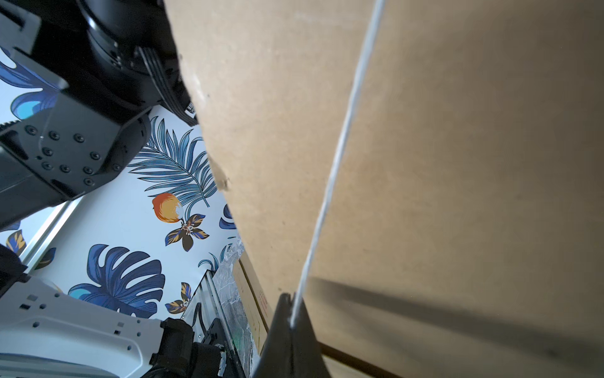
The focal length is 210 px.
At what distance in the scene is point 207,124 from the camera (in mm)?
82

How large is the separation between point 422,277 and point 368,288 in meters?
0.022

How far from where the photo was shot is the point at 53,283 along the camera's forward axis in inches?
19.47

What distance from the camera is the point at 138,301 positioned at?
59.2cm

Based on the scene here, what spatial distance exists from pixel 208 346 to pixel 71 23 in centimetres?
47.0

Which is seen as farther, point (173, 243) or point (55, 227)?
point (173, 243)

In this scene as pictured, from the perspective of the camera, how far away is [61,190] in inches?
7.02

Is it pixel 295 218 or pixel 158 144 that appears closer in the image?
pixel 295 218

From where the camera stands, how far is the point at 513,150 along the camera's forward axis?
4.1cm

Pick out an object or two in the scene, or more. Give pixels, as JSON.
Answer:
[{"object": "string", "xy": [340, 144]}]

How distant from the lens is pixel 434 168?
4.9cm

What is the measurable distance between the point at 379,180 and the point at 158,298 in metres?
0.766

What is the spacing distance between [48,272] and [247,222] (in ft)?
2.264

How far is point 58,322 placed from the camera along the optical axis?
0.851ft

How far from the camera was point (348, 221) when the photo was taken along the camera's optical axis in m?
0.071

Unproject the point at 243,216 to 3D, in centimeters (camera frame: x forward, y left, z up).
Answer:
(10.0, 2.4, -1.4)

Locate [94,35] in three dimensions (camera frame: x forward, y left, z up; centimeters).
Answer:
(13.9, 13.0, 9.2)

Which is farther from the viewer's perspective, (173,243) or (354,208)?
(173,243)
